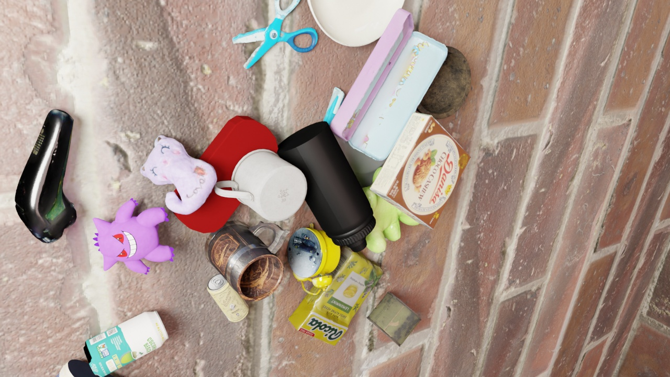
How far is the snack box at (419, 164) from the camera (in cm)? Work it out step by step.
Edge pixels: (446, 130), (401, 210)
True size across the line of sight ≈ 15.1 cm
Size in the image = √((446 - 401)² + (210 - 130)²) = 92 px
Focal length ≈ 480 px
Distance = focal length × true size / size in the image = 480 × 15.1 / 92 = 78.8 cm
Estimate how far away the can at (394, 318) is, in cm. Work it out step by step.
Edge pixels: (377, 304), (411, 332)
True size across the line of sight ≈ 9.2 cm
Size in the image = √((411 - 377)² + (332 - 304)²) = 44 px
Distance = focal length × true size / size in the image = 480 × 9.2 / 44 = 100.4 cm
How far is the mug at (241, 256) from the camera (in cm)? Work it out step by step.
Edge pixels: (206, 242), (283, 241)
True size across the line of sight ≈ 11.4 cm
Size in the image = √((283 - 206)² + (242 - 241)²) = 77 px
Distance = focal length × true size / size in the image = 480 × 11.4 / 77 = 71.1 cm
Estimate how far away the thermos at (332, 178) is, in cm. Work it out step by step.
Edge pixels: (296, 131), (365, 248)
True size across the line of sight ≈ 20.7 cm
Size in the image = √((365 - 296)² + (248 - 131)²) = 136 px
Distance = focal length × true size / size in the image = 480 × 20.7 / 136 = 73.1 cm
